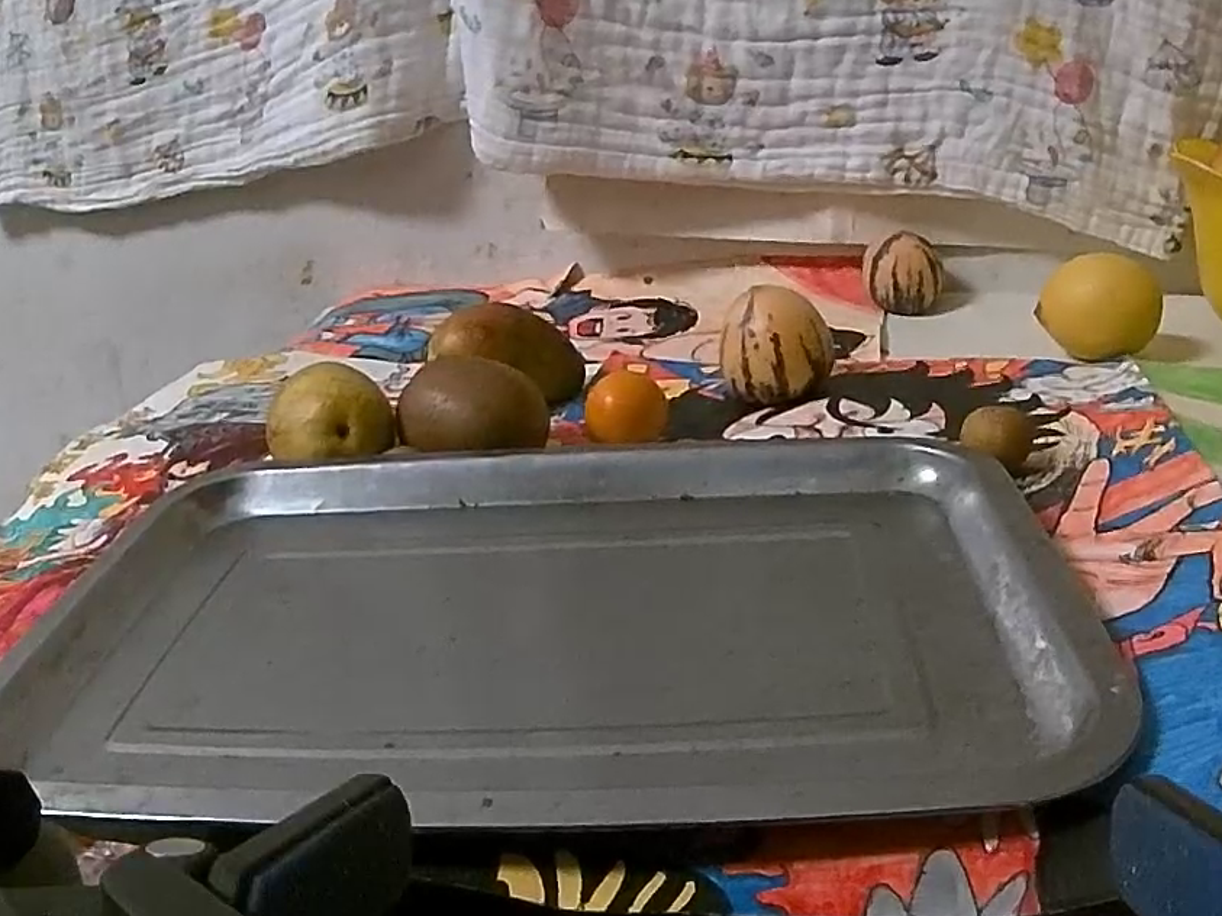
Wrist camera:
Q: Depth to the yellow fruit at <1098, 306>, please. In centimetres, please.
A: 51.2 cm
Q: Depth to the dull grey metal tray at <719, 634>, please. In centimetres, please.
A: 30.5 cm
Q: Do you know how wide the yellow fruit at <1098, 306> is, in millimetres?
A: 58 mm
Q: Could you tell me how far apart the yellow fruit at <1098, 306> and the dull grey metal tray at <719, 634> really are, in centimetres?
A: 30.6 cm
